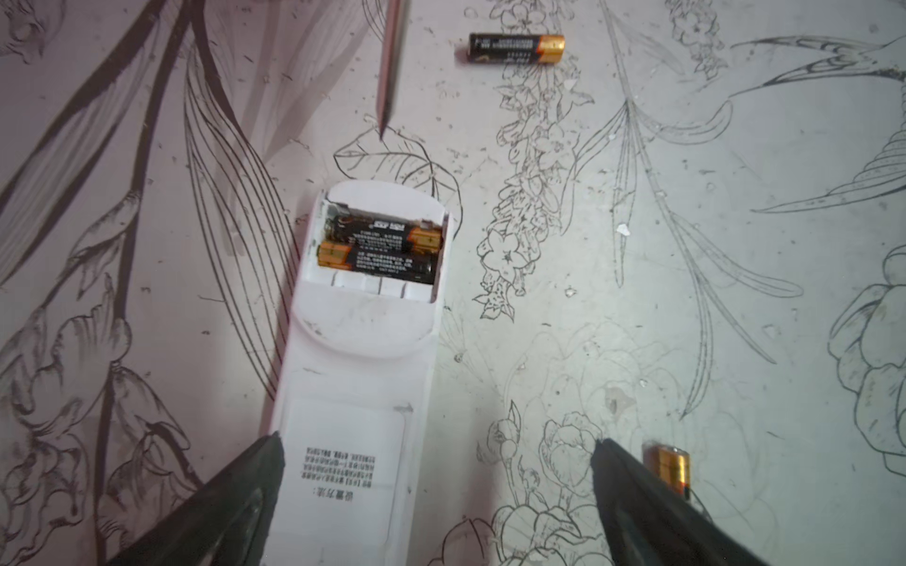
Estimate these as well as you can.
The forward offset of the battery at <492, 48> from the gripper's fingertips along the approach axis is 110 mm.
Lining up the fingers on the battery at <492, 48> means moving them 28 mm to the right and 110 mm up.
